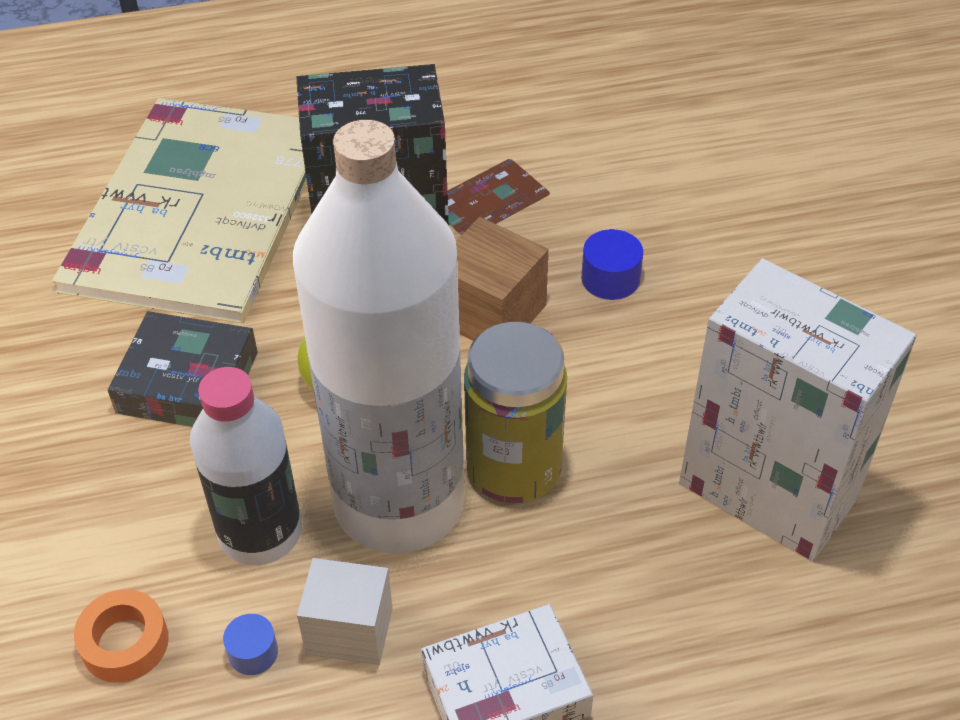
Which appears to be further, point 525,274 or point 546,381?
point 525,274

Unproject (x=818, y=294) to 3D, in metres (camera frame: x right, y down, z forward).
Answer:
(0.198, -0.038, 0.790)

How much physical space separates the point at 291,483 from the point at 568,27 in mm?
580

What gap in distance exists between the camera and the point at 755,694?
0.81 m

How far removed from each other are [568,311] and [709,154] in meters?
0.21

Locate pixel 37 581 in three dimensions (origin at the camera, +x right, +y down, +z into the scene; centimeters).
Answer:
(-28.3, 14.2, 86.4)

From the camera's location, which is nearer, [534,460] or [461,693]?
[461,693]

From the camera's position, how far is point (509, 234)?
977 millimetres

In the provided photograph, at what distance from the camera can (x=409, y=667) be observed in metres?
0.82

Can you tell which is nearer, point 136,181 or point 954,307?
point 954,307

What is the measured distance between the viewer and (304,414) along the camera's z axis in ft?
3.11

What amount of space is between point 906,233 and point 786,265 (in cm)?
10.4

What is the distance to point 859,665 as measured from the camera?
82.1 cm

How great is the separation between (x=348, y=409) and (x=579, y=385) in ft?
0.81

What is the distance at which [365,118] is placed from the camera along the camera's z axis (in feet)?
2.99

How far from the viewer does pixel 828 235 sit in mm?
1058

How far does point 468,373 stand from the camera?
83.1 cm
